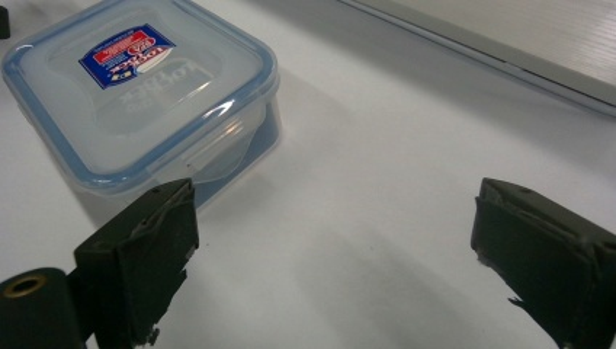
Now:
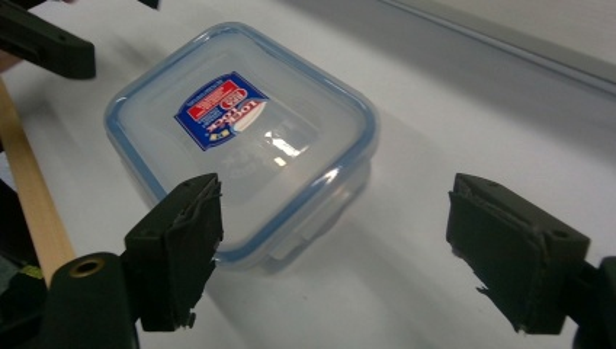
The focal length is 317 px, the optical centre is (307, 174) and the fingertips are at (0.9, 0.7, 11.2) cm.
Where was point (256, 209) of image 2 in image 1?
[147, 137]
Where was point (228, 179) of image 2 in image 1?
[124, 113]
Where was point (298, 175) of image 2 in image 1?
[193, 108]
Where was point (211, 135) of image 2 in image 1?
[113, 76]
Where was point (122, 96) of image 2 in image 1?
[27, 44]
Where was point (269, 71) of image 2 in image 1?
[180, 24]
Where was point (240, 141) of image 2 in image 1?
[141, 81]
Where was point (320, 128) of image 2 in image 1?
[220, 69]
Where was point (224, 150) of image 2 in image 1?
[124, 88]
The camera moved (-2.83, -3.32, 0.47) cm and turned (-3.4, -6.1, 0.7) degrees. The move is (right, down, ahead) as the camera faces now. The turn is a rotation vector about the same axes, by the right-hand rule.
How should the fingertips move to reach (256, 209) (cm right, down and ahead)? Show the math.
Match in image 1: (147, 137)
Lens distortion: small
Without the rotation = (147, 137) rotated by (3.4, 6.1, -0.7) degrees = (186, 122)
Parallax in y = 122 - 209 = -87 px
Pixels from centre = 122 - 174 = -52 px
Depth = (focal length · move down - pixels from centre · move ahead) / parallax = (317 · (-3.32) - (-52) · 0.47) / (-87) = (-1052.44 - (-24.44)) / (-87) = -1028 / (-87) = 11.8 cm
Right of the camera = (x - centre x) · depth / focal length = (256 - 307) · 11.8 / 317 = -1.9 cm
Down from the camera = (y - centre y) · depth / focal length = (209 - 174) · 11.8 / 317 = 1.3 cm
Offset = (right, down, depth) - fingertips = (-1.9, 1.3, 11.8) - (0.9, 0.7, 11.2) = (-2.8, 0.6, 0.6) cm
If I closed now, would that point be between the fingertips? maybe
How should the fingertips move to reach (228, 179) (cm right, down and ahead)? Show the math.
Match in image 1: (124, 113)
Lens distortion: small
Without the rotation = (124, 113) rotated by (3.4, 6.1, -0.7) degrees = (164, 99)
Parallax in y = 99 - 179 = -80 px
Pixels from centre = 99 - 174 = -75 px
Depth = (focal length · move down - pixels from centre · move ahead) / parallax = (317 · (-3.32) - (-75) · 0.47) / (-80) = (-1052.44 - (-35.25)) / (-80) = -1017.19 / (-80) = 12.7 cm
Right of the camera = (x - centre x) · depth / focal length = (228 - 307) · 12.7 / 317 = -3.2 cm
Down from the camera = (y - centre y) · depth / focal length = (179 - 174) · 12.7 / 317 = 0.2 cm
Offset = (right, down, depth) - fingertips = (-3.2, 0.2, 12.7) - (0.9, 0.7, 11.2) = (-4.1, -0.5, 1.5) cm
If I closed now, would that point be between the fingertips? maybe
